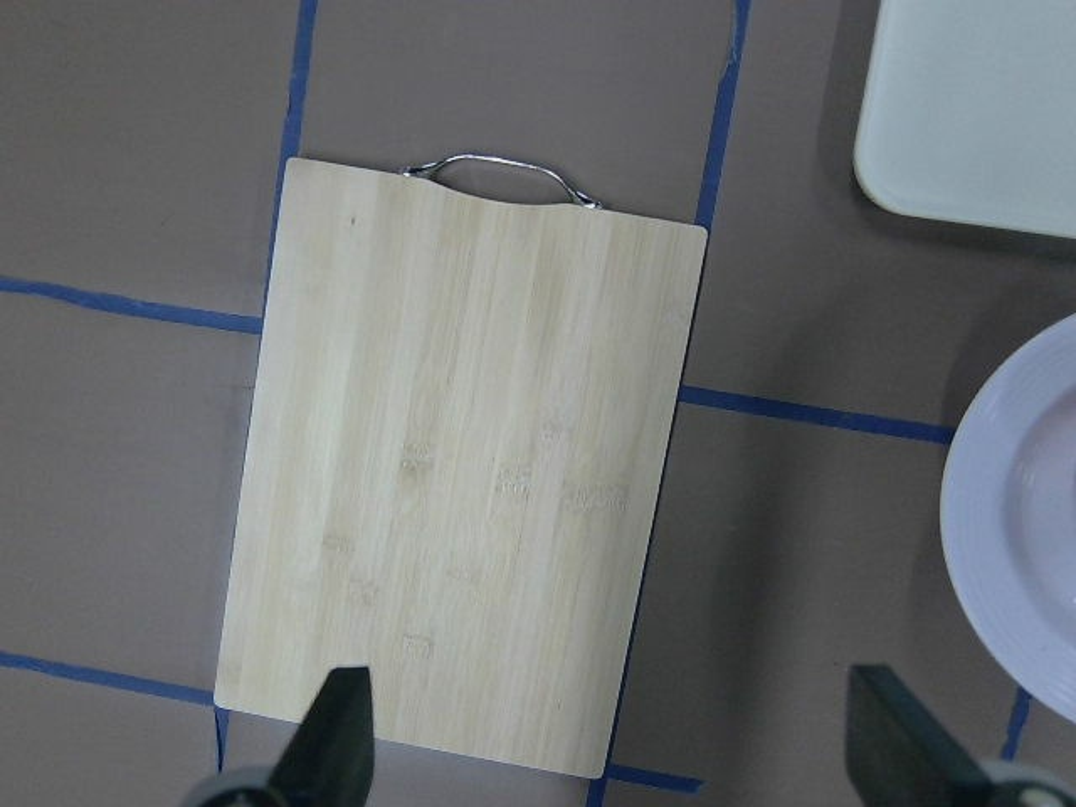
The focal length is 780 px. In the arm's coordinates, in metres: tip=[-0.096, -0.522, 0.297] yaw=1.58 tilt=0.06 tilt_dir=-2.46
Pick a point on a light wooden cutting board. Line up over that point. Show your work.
Light wooden cutting board: at (468, 370)
Where the gripper would land: (587, 471)
Gap right in the picture ≈ -0.068 m
Gap up in the picture ≈ 0.060 m
Picture right, in the arm's axes = (cos(yaw), sin(yaw)) = (cos(1.58), sin(1.58)) = (-0.009, 1.000)
Picture up, in the arm's axes = (-sin(yaw), cos(yaw)) = (-1.000, -0.009)
Move = gap right × picture right + gap up × picture up = -0.068 × (-0.009, 1.000) + 0.060 × (-1.000, -0.009) = (-0.059, -0.069) m
New position = tip + move = (-0.096, -0.522) + (-0.059, -0.069) = (-0.155, -0.591) m
Distance to move = √((-0.059)² + (-0.069)²) = 0.091 m
Already lined up (within 0.02 m)? 0.091 ≥ 0.02, so no
